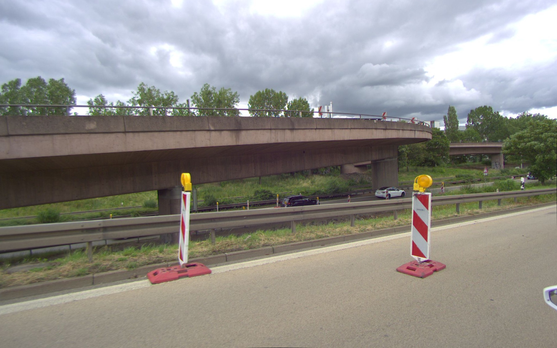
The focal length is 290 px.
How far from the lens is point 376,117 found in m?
22.6

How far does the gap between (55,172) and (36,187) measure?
0.86 meters

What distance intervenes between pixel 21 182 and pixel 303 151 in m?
15.0

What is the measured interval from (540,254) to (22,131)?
13.4 m

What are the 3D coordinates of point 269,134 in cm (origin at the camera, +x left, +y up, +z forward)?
(54, 189, 1334)

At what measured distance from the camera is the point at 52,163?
1097cm

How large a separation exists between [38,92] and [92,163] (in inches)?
2164

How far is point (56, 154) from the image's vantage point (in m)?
8.94

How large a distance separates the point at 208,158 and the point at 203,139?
449 cm

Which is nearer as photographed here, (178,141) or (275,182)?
(178,141)

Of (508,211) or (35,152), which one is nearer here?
(35,152)

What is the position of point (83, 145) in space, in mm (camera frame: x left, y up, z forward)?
(6389, 952, 9276)

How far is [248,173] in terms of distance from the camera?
56.9 ft

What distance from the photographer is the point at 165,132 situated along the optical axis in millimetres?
10639

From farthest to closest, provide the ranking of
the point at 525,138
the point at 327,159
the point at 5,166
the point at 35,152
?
the point at 525,138 > the point at 327,159 > the point at 5,166 > the point at 35,152

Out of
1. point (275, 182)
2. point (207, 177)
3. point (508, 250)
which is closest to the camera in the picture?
point (508, 250)

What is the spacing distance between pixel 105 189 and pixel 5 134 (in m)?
5.12

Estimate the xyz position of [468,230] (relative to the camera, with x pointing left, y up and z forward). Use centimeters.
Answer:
(-529, -147, 805)

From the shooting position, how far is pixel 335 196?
38.8 meters

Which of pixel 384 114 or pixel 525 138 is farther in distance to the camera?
pixel 525 138

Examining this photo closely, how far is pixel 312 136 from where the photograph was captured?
595 inches

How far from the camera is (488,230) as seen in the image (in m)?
8.08

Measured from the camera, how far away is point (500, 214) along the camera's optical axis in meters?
11.2
